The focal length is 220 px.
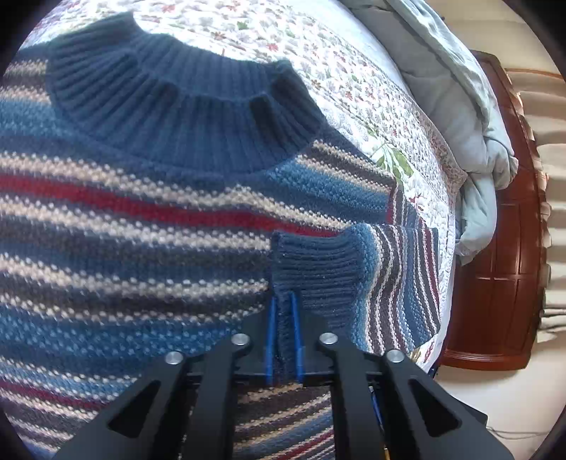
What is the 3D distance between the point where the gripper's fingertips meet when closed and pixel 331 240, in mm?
50

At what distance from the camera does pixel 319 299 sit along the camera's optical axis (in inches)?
5.25

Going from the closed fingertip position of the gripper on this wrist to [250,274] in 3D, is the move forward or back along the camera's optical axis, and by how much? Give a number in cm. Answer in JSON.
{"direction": "back", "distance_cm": 2.0}

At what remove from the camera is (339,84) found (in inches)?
7.15

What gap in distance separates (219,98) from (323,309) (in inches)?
5.63

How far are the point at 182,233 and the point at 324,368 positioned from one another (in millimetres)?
79

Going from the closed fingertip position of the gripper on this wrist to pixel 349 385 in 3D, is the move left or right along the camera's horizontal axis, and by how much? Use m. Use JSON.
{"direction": "right", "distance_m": 0.021}

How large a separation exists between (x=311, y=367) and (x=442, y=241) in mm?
519

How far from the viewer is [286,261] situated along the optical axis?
0.122m

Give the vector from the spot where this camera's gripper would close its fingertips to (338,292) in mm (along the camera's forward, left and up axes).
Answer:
(12, -38, -1)

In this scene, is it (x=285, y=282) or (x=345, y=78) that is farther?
(x=345, y=78)

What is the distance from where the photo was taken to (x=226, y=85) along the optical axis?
0.100 metres

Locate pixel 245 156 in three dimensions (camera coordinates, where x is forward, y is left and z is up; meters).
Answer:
(0.109, 0.020, 0.045)

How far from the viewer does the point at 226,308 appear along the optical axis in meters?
0.101

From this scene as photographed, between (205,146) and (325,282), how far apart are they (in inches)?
4.21

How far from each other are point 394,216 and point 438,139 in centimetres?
37.2

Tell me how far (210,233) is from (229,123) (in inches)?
2.37

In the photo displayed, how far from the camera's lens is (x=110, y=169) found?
2.61 inches

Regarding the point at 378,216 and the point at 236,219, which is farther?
the point at 378,216

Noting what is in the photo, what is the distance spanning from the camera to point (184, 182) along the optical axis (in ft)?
0.292

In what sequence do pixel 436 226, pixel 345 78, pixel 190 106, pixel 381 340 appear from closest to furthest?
pixel 190 106 → pixel 381 340 → pixel 345 78 → pixel 436 226

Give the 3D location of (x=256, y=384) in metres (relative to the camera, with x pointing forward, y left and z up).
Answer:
(0.065, 0.009, -0.051)

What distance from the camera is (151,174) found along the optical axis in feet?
0.259

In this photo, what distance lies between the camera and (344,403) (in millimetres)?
48

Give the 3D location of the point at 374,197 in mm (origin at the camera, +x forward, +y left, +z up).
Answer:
(184, -84, 39)

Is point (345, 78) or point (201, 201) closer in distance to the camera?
point (201, 201)

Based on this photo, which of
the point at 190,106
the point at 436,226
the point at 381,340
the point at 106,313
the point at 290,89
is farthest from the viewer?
the point at 436,226
